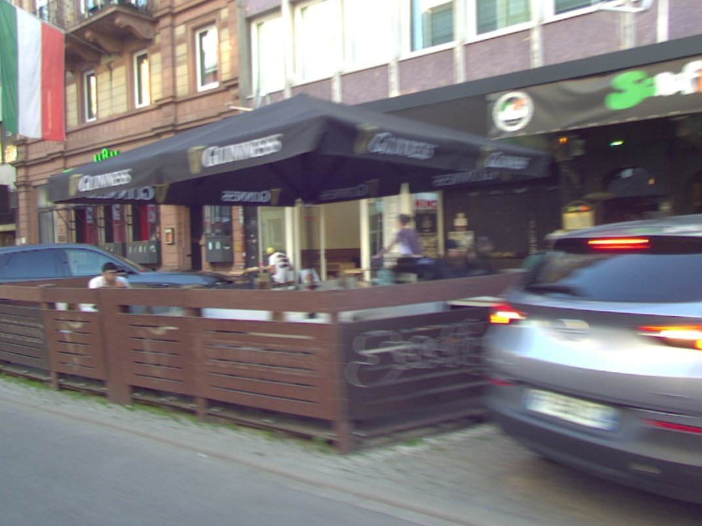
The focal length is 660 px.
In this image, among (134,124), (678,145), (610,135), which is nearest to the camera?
(678,145)

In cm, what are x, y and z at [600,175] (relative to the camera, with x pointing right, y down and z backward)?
(401, -138, -1062)

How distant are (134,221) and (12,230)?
8.24 m

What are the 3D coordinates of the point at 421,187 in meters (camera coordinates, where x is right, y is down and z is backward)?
(0.94, -0.98, -8.73)

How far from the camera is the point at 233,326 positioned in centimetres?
529

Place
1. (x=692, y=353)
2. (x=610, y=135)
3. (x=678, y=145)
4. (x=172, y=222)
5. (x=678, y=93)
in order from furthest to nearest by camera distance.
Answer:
(x=172, y=222)
(x=610, y=135)
(x=678, y=145)
(x=678, y=93)
(x=692, y=353)

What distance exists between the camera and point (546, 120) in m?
8.72

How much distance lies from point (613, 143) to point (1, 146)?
22856 mm

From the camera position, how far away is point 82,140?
20.7 m

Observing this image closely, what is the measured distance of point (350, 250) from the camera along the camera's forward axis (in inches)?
724

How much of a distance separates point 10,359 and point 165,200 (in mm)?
2678

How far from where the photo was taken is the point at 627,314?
3188 mm

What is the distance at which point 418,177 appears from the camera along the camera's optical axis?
8.73 meters

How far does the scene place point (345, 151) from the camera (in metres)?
4.83

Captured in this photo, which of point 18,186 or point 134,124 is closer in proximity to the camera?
point 134,124

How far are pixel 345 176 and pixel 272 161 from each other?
14.5ft

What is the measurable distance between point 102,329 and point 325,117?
4.84m

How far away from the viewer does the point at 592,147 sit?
35.0 ft

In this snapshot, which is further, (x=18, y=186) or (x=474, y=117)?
(x=18, y=186)

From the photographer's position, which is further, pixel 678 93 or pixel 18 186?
pixel 18 186

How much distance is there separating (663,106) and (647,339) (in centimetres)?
571

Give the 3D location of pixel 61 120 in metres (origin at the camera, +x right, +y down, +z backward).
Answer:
(-8.33, -4.00, -18.62)

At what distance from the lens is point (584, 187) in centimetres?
1097
